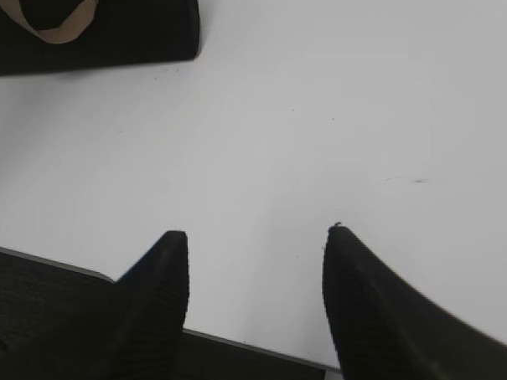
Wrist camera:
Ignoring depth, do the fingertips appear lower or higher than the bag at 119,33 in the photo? Lower.
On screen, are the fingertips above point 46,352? Yes.
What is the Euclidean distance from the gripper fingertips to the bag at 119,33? ~31 centimetres.
